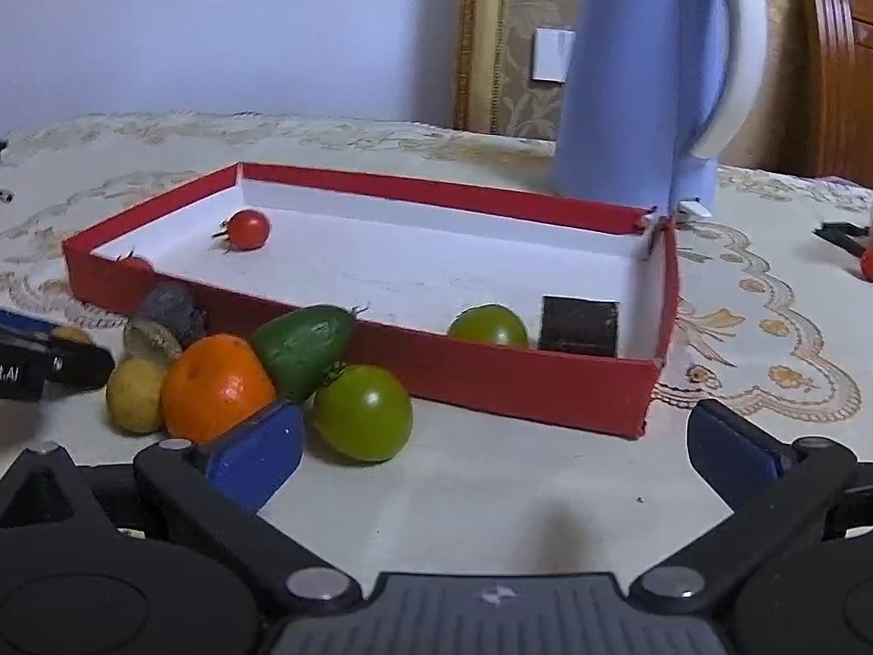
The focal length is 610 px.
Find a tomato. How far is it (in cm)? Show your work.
Location: (362, 409)
Endpoints: (332, 381), (400, 449)
Apparent span = √((400 - 332)² + (449 - 381)²) = 96 px
Physical span ≈ 3.2 cm
Distance = focal length × physical span / apparent span = 610 × 3.2 / 96 = 20.3 cm
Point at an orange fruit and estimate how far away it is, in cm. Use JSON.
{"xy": [218, 384], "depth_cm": 18.2}
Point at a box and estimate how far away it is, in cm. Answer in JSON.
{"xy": [411, 252], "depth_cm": 37.2}
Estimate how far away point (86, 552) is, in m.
0.052
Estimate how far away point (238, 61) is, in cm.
102.0
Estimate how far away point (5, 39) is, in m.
0.938
